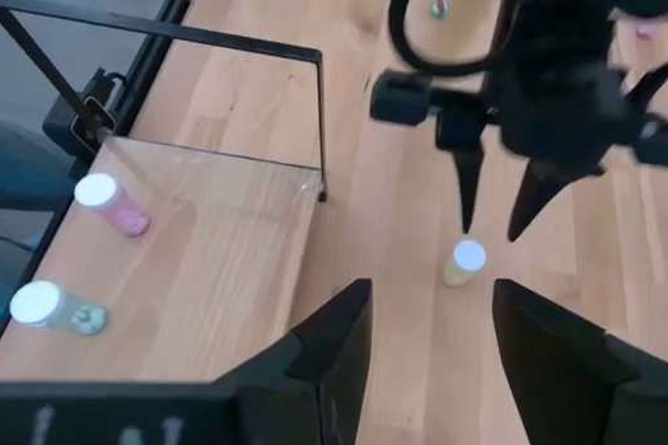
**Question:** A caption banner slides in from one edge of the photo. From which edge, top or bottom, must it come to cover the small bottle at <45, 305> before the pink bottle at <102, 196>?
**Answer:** bottom

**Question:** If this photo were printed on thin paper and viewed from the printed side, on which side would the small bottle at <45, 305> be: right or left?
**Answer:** left

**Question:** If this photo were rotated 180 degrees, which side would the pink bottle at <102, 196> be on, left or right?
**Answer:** right

